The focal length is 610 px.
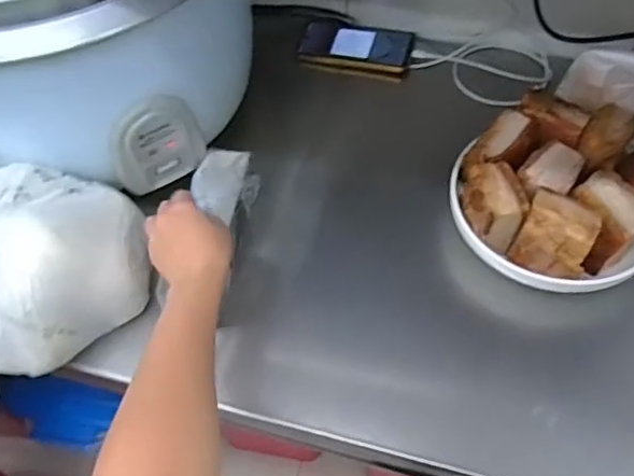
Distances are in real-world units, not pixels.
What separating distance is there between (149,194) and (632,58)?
61.4cm

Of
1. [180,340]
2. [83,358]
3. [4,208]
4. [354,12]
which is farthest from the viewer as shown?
[354,12]

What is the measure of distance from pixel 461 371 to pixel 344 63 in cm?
45.3

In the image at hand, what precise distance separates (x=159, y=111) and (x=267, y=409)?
326 millimetres

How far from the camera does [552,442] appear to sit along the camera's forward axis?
59.5cm

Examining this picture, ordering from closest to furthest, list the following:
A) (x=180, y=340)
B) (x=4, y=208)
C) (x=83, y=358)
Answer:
(x=180, y=340)
(x=4, y=208)
(x=83, y=358)

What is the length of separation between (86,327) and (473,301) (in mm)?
411

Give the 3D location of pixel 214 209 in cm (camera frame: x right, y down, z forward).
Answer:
(-10.1, -2.8, 59.9)

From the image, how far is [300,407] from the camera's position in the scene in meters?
0.642

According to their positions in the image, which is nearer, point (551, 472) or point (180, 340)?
point (180, 340)

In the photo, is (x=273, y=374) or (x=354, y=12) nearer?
(x=273, y=374)

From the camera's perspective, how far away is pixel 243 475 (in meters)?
1.306

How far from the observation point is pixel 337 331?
677 millimetres

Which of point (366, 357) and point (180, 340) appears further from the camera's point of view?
point (366, 357)

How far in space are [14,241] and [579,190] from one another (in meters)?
0.539

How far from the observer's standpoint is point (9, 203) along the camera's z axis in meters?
0.570

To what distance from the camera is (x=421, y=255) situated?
710mm

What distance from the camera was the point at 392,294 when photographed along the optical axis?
69.2cm

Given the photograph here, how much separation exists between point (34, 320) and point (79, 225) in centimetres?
9.4

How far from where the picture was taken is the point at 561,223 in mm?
563

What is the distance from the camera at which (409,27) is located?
0.861 meters

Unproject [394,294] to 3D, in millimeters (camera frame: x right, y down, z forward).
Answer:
(89, 65, 692)

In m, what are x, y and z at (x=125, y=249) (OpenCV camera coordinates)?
(-0.190, 0.011, 0.602)
